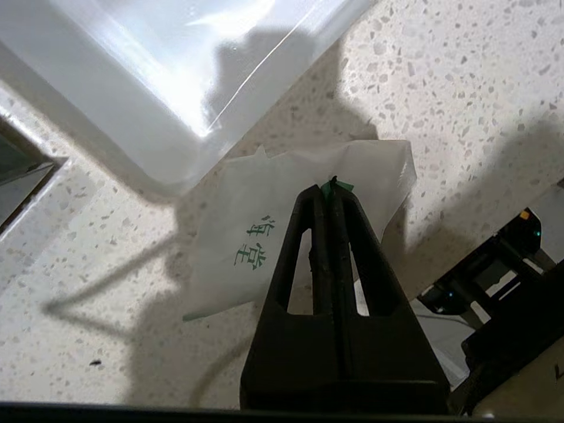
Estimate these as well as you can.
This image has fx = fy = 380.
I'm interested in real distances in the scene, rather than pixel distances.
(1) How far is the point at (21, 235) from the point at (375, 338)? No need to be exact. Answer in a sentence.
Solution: The estimated distance from the point at (375, 338) to the point at (21, 235) is 0.19 metres.
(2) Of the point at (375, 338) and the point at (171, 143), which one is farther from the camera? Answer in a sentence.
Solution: Checking the point at (171, 143) against the point at (375, 338), the farther from the camera turns out to be the point at (171, 143).
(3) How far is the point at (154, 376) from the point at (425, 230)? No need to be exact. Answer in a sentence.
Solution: The distance separating the point at (154, 376) and the point at (425, 230) is roughly 0.18 metres.
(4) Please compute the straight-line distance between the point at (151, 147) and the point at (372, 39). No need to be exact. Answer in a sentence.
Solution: distance from the point at (151, 147) to the point at (372, 39) is roughly 0.14 metres
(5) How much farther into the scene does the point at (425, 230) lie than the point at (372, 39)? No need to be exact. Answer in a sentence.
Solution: In this image, the point at (425, 230) is behind the point at (372, 39) by roughly 0.03 metres.
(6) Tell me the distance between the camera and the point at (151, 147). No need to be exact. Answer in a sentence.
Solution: The distance between the lens and the point at (151, 147) is 0.23 metres.
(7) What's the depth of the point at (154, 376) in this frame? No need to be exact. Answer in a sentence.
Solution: Relative to the camera, the point at (154, 376) sits at a depth of 0.23 metres.
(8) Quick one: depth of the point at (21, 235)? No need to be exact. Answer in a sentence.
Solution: From where the picture was taken, the point at (21, 235) is about 0.20 metres away.
